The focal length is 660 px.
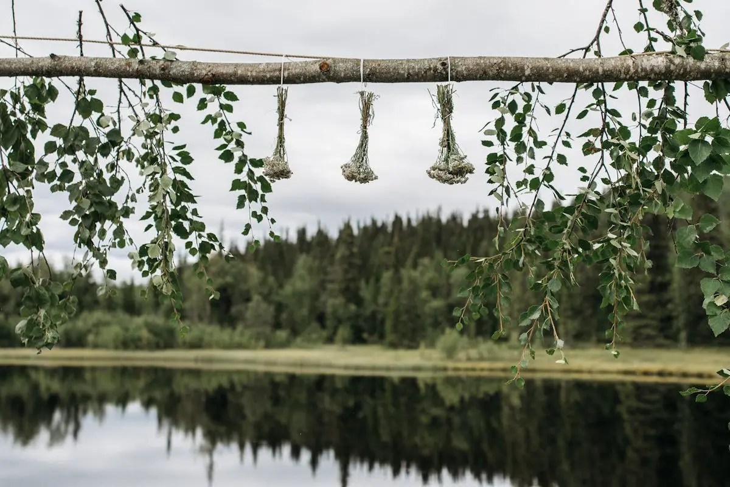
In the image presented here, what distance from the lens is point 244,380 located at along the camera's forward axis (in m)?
37.3

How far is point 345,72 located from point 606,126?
152 cm

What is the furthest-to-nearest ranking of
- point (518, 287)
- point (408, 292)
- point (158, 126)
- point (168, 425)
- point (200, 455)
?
point (408, 292) > point (518, 287) > point (168, 425) > point (200, 455) > point (158, 126)

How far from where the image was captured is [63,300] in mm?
3602

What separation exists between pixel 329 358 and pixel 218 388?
1560cm

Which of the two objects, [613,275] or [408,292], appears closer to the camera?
[613,275]

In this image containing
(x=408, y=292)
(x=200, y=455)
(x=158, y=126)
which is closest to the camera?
(x=158, y=126)

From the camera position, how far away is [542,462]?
18.4 meters

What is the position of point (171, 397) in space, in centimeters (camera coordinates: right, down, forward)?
(-921, 735, 3125)

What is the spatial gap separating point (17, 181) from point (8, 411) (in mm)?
29259

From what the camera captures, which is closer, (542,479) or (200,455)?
(542,479)

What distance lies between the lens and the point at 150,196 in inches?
130

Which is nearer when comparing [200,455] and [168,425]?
[200,455]

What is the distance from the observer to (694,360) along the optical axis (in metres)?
41.0

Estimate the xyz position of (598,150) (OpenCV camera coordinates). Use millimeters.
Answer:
(1316, -527, 3699)

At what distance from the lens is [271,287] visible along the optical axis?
63.4 metres

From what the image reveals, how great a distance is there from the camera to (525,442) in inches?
806

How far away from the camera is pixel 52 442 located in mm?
22656

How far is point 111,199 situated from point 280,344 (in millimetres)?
54407

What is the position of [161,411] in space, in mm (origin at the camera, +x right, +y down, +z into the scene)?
(-8733, 7219, 28141)

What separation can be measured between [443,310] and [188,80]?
49831 millimetres

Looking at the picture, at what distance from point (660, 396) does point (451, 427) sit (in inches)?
452

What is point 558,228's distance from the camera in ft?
11.5
